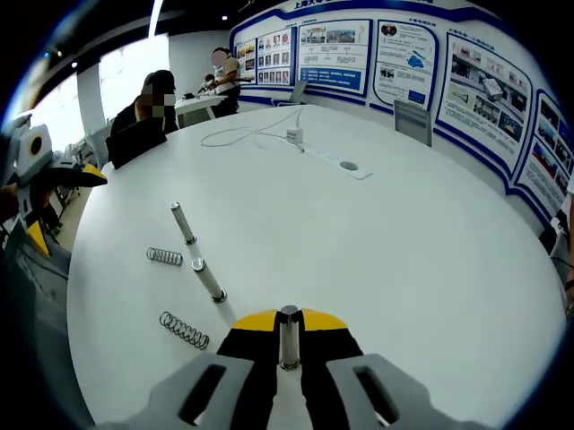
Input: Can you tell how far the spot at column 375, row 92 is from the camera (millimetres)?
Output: 1567 millimetres.
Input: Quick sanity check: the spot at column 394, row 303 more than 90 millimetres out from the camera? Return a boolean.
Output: True
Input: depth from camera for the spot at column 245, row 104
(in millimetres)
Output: 3609 millimetres.
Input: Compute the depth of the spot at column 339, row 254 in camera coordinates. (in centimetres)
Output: 21.1 centimetres.
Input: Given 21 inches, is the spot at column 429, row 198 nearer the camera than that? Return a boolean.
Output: True
